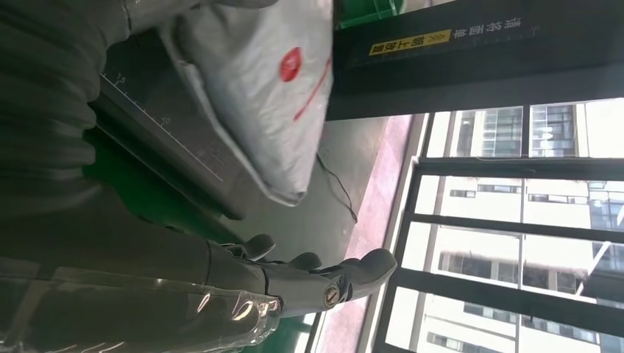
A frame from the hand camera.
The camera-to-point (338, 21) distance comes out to 50.8cm.
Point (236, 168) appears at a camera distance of 33.2cm.
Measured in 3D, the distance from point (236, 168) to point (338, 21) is 32.5cm.
